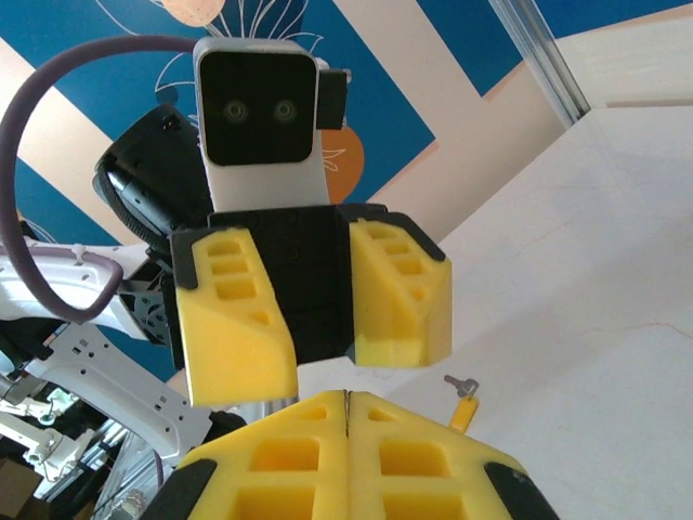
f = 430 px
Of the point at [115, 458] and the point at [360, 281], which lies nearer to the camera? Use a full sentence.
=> Looking at the point at [115, 458] and the point at [360, 281], the camera sits closer to the point at [360, 281].
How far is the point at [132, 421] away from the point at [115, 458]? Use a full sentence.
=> The point at [132, 421] and the point at [115, 458] are 0.932 m apart.
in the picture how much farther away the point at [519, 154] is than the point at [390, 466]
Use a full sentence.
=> The extra depth of the point at [519, 154] over the point at [390, 466] is 0.742 m.
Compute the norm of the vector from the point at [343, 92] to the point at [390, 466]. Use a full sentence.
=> distance from the point at [343, 92] to the point at [390, 466] is roughly 0.139 m
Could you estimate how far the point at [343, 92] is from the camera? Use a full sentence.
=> Seen from the camera, the point at [343, 92] lies at a depth of 0.167 m.
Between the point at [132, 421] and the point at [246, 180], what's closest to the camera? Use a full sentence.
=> Out of the point at [132, 421] and the point at [246, 180], closest to the camera is the point at [246, 180].
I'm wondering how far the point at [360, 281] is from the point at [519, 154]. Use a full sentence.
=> The estimated distance from the point at [360, 281] to the point at [519, 154] is 0.764 m.
